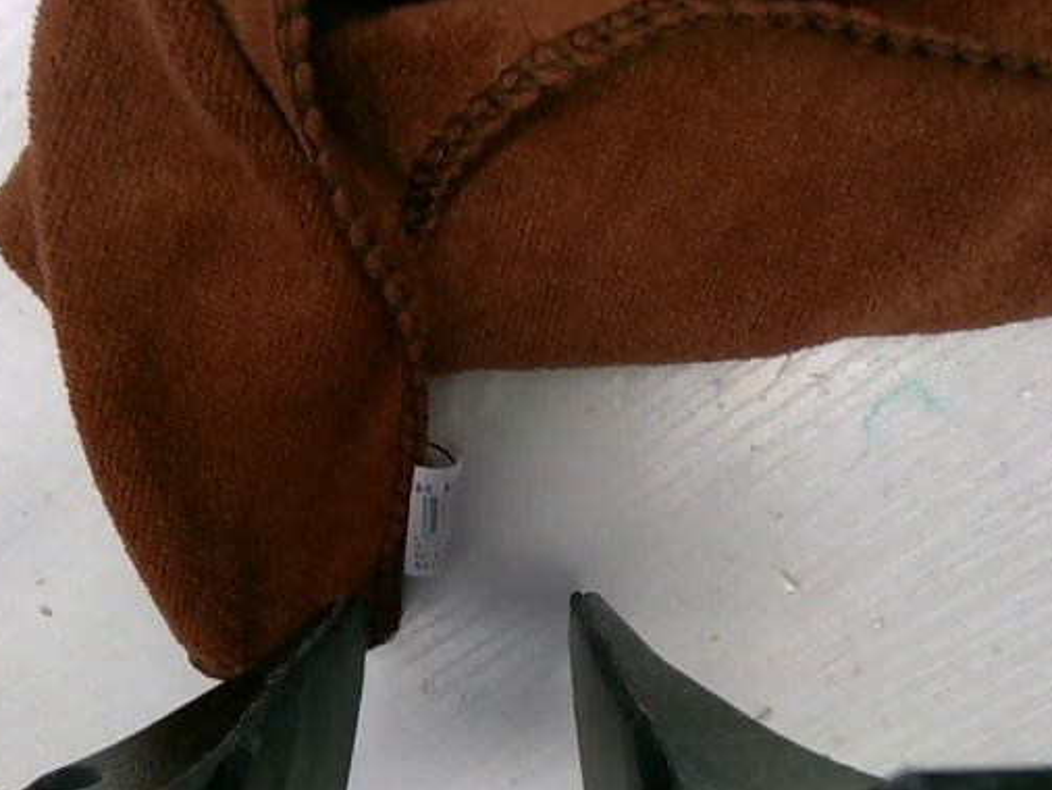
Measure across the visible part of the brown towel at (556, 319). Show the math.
Physical size ≈ 14.1 cm
Endpoints: (55, 319), (1028, 319)
Size in pixels = 1028 - 55 = 973 px
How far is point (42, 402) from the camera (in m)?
0.147
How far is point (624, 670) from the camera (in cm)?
10.2
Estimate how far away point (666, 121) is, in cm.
10.6
